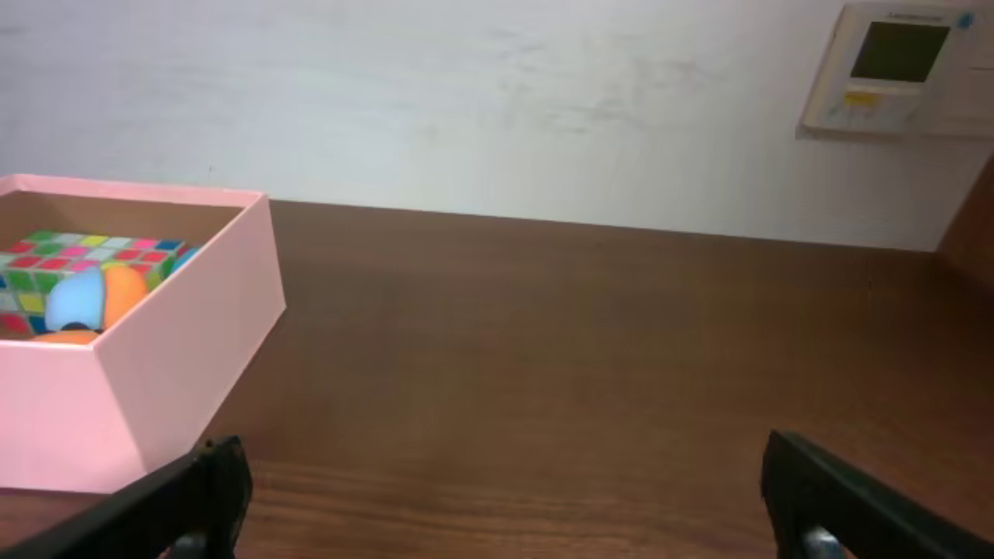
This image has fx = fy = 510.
1. What direction, left or right, puts the gripper in line with the multicoloured cube?
left
2. What's the depth of the multicoloured cube in this frame, in m?
0.359
